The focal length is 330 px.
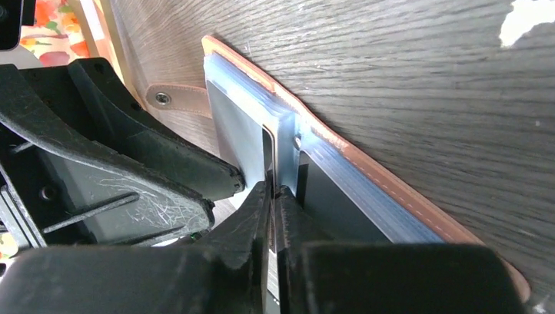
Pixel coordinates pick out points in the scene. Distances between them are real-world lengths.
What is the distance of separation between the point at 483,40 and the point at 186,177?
147mm

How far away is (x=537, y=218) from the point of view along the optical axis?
6.6cm

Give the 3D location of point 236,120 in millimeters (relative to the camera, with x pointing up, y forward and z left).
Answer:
(16, 148, 18)

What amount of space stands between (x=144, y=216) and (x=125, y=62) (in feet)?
1.11

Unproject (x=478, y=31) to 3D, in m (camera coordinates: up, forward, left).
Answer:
(0.024, 0.061, -0.038)

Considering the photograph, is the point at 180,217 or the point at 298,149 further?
the point at 180,217

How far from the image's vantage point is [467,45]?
2.52 inches

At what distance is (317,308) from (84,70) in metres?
0.20

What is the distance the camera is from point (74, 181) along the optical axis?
0.505 ft

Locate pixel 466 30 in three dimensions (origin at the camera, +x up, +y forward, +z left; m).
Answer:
(0.024, 0.063, -0.037)

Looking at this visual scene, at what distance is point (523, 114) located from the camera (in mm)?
60

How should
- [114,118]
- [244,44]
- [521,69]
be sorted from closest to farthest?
[521,69] < [244,44] < [114,118]

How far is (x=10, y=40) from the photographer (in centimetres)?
18.2

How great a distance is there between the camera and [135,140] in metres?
0.18

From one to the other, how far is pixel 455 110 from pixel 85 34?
14.76 inches

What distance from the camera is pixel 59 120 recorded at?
151 millimetres

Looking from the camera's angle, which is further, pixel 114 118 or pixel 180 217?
pixel 114 118

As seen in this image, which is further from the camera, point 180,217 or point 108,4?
point 108,4

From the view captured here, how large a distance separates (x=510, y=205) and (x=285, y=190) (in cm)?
7.7

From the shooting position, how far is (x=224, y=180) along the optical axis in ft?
0.56

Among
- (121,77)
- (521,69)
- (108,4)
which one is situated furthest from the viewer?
(121,77)

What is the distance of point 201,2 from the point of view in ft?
0.54
